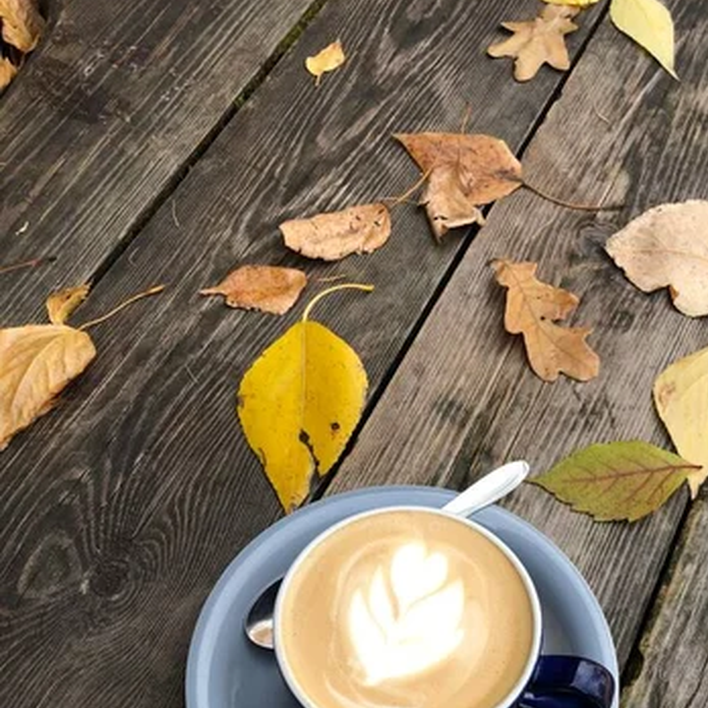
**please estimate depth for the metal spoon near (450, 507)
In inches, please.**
27.1 in

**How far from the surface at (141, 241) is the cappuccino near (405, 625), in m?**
0.281 m

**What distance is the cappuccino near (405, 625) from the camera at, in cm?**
63.4 cm

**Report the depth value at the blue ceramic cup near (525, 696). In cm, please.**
63.0 cm

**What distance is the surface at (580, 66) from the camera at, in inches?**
35.8 in

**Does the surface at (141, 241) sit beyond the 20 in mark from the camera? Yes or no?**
yes

